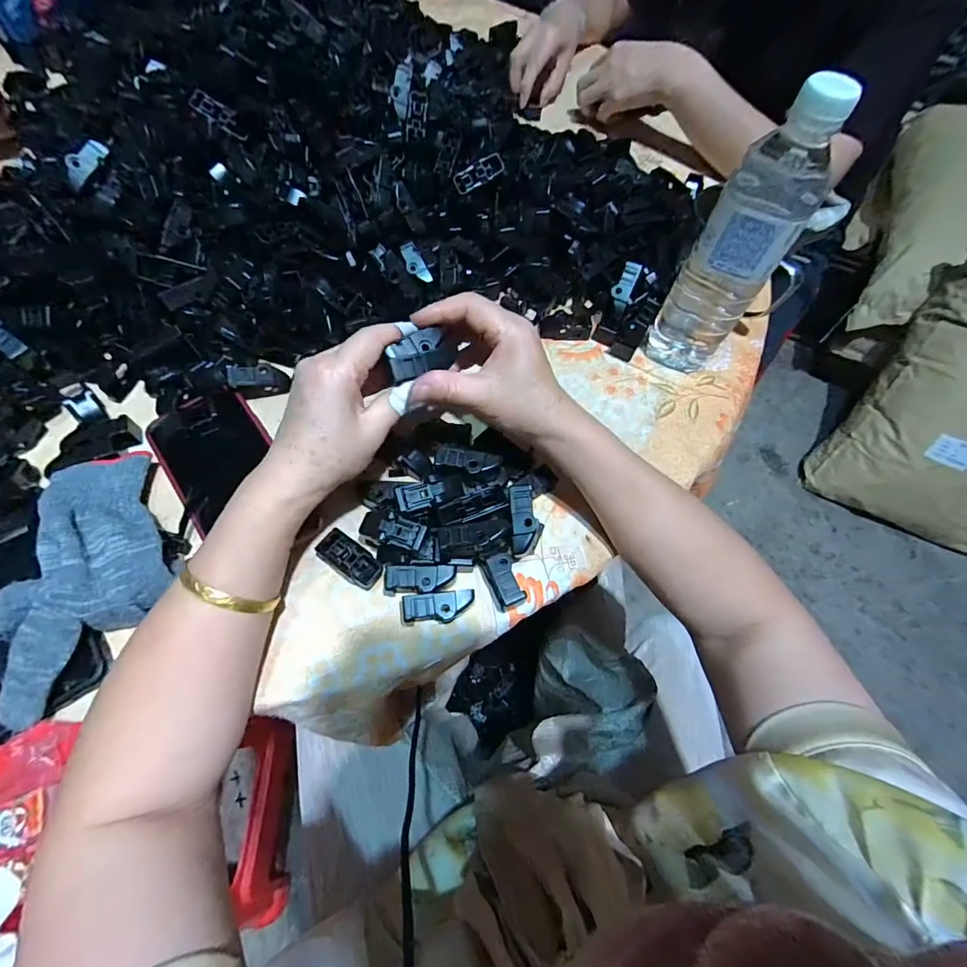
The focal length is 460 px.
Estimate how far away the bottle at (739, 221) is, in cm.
35.7
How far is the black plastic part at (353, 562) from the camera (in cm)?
32.6
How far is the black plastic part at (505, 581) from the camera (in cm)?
32.4
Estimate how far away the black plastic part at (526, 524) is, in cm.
32.3
